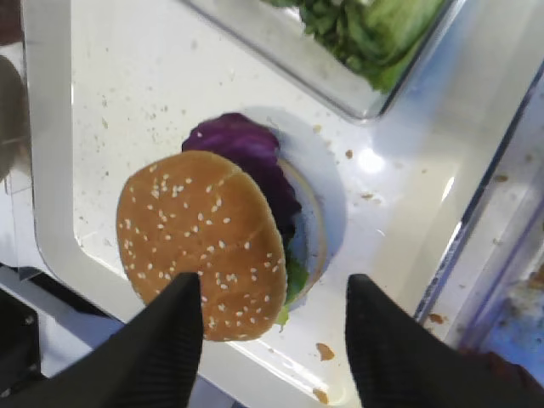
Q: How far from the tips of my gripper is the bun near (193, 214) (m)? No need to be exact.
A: Distance is 0.06 meters.
